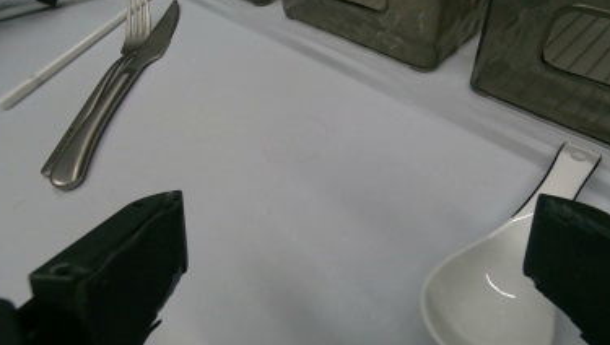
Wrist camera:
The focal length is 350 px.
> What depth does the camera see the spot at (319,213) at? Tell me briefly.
It's about 17 cm away.
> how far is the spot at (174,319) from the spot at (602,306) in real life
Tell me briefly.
15 cm or so.
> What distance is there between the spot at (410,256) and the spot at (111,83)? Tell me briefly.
That's roughly 25 cm.
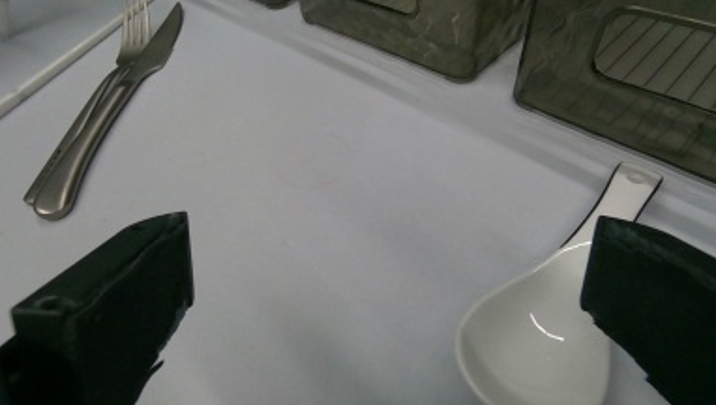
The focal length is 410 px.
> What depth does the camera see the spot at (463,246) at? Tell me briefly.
It's about 17 cm away.
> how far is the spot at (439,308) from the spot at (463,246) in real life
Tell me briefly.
3 cm or so.
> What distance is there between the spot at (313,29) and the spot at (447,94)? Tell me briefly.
That's roughly 12 cm.
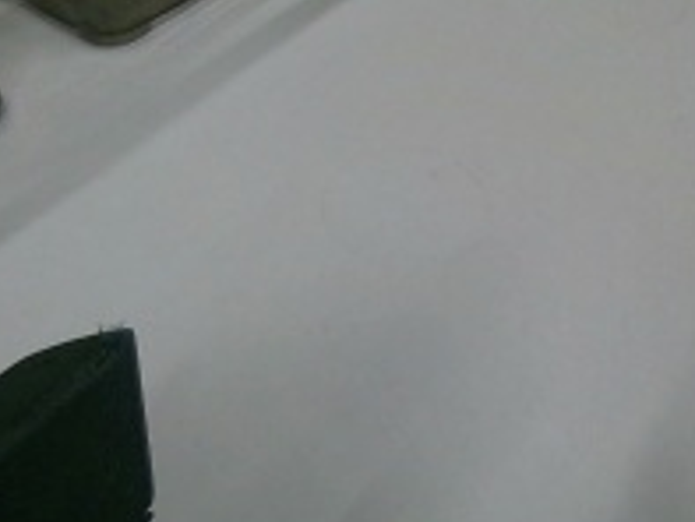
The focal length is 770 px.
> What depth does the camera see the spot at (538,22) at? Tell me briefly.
It's about 23 cm away.
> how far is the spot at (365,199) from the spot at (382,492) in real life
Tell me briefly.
7 cm or so.
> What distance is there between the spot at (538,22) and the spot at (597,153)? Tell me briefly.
That's roughly 6 cm.
